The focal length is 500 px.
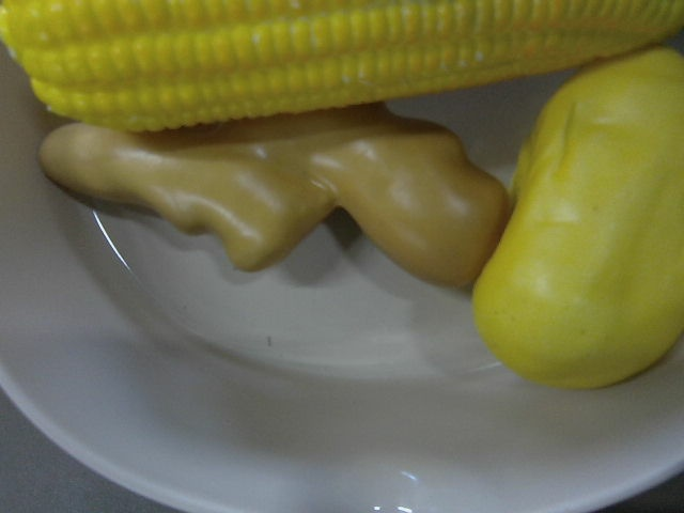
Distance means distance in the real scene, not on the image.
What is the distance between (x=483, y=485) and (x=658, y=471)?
3.6 cm

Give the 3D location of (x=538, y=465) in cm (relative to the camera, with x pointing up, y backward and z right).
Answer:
(-4.8, -11.6, 4.6)

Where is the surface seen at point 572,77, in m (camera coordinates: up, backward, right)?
(0.046, -0.124, 0.058)

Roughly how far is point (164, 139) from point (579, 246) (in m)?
0.107

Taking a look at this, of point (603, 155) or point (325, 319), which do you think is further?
point (325, 319)

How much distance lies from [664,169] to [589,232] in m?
0.021

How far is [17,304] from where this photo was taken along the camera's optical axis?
0.137 m

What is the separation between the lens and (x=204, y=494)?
0.114 m

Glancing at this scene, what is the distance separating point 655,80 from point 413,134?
2.23 inches

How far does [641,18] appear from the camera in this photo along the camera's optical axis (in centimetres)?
11.2

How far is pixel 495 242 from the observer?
5.16 inches

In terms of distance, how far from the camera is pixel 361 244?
0.161m

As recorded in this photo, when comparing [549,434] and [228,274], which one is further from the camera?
[228,274]

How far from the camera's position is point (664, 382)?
4.72 inches

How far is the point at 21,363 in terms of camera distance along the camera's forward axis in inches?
5.02

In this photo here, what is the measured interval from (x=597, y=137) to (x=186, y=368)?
0.417 ft

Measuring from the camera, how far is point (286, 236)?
0.131 meters

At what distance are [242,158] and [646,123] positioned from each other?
0.097 meters

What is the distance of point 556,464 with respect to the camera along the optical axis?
115mm

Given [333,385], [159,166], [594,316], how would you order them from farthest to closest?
1. [333,385]
2. [159,166]
3. [594,316]

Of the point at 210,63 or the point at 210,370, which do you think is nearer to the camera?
the point at 210,63

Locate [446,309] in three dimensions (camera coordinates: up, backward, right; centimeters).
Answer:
(-1.6, -16.0, 3.3)

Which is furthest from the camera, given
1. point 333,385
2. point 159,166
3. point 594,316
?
point 333,385
